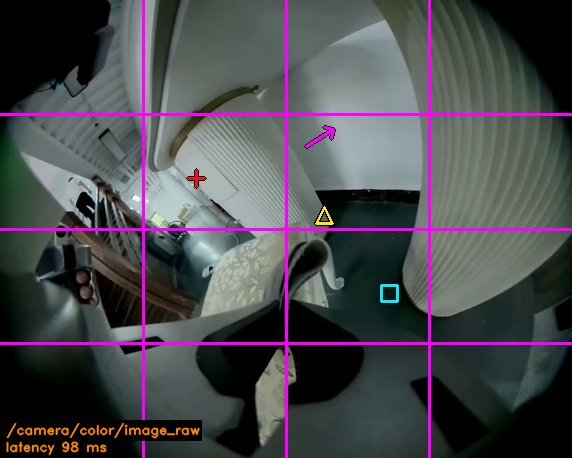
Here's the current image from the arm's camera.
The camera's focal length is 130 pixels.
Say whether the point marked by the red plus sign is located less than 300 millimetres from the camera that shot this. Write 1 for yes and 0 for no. 0
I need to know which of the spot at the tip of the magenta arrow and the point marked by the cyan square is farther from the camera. the spot at the tip of the magenta arrow
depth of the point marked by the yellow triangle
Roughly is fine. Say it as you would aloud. six hundred ninety-four millimetres
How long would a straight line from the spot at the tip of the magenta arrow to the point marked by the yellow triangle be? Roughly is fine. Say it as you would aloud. four hundred fifteen millimetres
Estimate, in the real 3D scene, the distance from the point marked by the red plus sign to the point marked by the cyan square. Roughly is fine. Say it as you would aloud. eight hundred one millimetres
